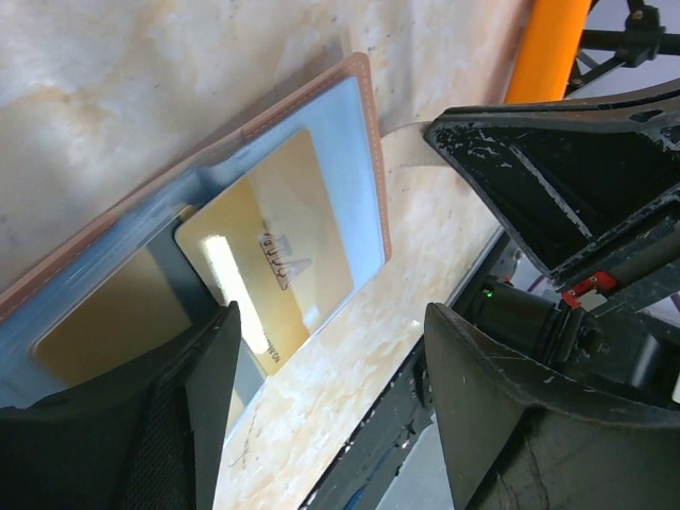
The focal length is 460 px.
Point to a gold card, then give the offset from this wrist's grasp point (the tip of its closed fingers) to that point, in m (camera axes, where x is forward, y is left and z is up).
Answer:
[281,239], offset (0.009, 0.017, 0.025)

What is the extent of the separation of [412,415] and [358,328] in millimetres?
156

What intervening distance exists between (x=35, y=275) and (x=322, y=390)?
0.167m

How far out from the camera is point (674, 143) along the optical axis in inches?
5.77

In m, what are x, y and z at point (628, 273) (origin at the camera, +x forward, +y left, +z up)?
(0.164, -0.103, -0.007)

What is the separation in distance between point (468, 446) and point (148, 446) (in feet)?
0.218

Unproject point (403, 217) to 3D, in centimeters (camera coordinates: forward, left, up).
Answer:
(25.7, -3.5, 2.1)

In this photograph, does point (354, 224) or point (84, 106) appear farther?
point (354, 224)

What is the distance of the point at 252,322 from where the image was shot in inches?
6.40

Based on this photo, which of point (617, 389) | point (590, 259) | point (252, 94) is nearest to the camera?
point (252, 94)

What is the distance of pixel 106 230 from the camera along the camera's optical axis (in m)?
0.116

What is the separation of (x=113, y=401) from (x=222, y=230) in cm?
7.2

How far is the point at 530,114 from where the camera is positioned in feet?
0.579

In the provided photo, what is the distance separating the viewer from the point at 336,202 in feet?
0.572

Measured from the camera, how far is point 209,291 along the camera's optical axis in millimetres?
141

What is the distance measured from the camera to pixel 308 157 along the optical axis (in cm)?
15.4

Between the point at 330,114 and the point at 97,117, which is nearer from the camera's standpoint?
the point at 97,117

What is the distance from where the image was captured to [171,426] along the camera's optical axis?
3.41 inches
